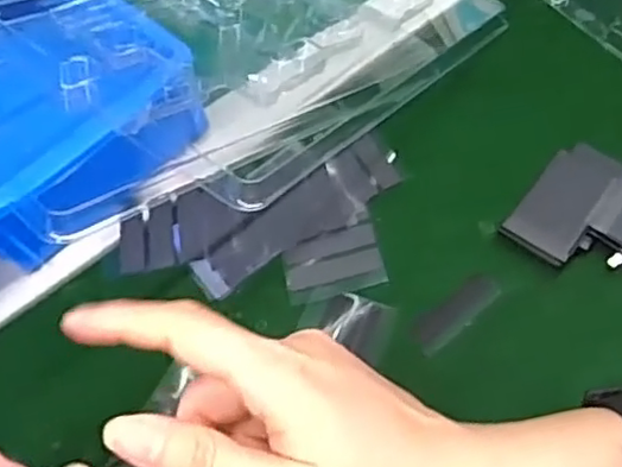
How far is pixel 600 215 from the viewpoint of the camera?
0.35 meters

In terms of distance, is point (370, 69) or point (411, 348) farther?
point (370, 69)

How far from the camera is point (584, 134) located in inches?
16.07

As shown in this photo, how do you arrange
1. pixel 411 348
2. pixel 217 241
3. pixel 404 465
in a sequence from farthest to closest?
pixel 217 241 > pixel 411 348 > pixel 404 465

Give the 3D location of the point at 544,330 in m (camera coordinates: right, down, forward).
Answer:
(0.114, 0.048, 0.345)

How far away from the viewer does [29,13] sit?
15.40 inches

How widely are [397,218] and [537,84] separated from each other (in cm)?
12.6

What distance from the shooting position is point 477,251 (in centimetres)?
37.6

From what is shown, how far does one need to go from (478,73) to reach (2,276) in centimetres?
28.2

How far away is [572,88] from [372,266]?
0.17 meters

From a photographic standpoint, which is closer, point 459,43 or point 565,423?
point 565,423

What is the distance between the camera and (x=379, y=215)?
1.301ft

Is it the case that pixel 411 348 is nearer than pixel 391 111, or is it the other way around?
pixel 411 348

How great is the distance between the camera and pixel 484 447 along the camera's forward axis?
0.26 m

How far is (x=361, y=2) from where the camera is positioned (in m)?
0.44

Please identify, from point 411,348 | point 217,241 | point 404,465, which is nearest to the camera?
point 404,465

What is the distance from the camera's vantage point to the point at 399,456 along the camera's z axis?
248 mm

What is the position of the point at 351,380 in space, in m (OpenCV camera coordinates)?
(0.015, 0.051, 0.258)

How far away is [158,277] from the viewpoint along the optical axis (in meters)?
0.40

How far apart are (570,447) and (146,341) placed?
153 mm

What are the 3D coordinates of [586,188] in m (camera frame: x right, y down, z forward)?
(0.145, -0.023, 0.363)

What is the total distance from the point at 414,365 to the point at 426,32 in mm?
204

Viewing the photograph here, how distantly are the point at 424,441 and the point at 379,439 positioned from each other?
1.7 cm
